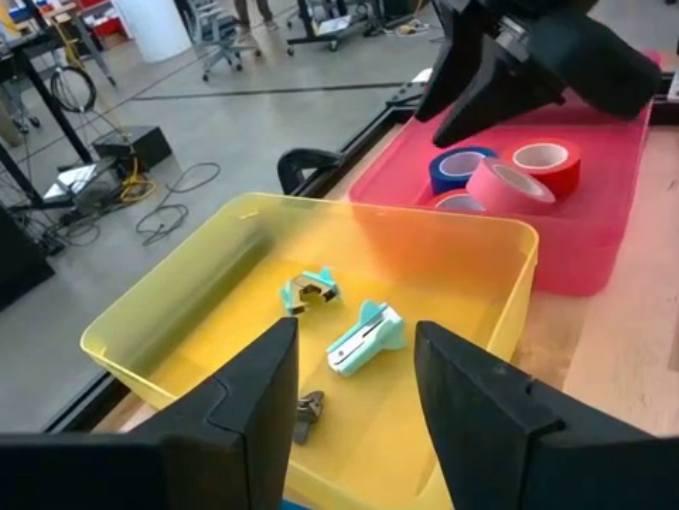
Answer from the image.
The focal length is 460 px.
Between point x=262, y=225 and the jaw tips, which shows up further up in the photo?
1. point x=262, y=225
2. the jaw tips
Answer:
1. point x=262, y=225
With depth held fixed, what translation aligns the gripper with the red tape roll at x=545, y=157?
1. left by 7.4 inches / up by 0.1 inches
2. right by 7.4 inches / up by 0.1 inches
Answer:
2. right by 7.4 inches / up by 0.1 inches
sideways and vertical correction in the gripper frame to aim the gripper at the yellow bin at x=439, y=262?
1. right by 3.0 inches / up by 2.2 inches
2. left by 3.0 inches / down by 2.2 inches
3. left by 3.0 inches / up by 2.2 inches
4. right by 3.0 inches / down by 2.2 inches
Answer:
4. right by 3.0 inches / down by 2.2 inches
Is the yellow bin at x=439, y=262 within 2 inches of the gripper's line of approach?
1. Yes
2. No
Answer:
2. No
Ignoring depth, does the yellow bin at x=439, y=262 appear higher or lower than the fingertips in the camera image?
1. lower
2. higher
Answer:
2. higher
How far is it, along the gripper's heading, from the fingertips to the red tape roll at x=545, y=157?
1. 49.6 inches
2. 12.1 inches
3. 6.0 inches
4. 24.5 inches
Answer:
2. 12.1 inches
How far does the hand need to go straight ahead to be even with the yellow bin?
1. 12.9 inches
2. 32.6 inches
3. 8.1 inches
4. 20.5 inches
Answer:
3. 8.1 inches
